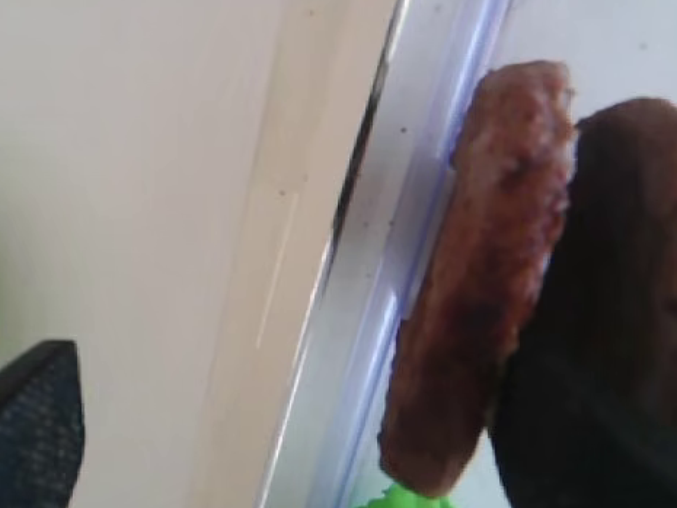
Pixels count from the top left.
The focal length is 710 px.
At its longest, the patty at pixel (x=505, y=219) measures roughly 8.3cm.
